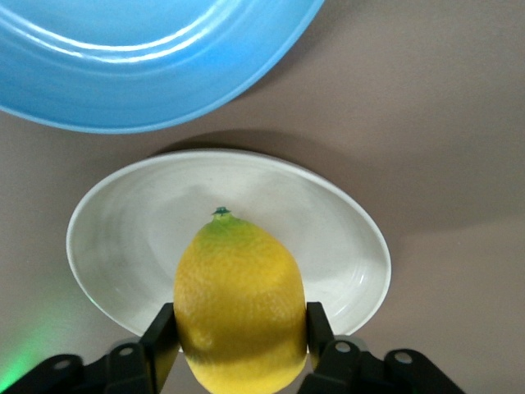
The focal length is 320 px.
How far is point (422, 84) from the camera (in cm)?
14.1
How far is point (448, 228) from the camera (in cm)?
19.3
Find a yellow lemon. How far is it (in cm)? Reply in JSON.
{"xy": [239, 308], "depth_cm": 11.6}
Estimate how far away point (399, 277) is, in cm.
22.3
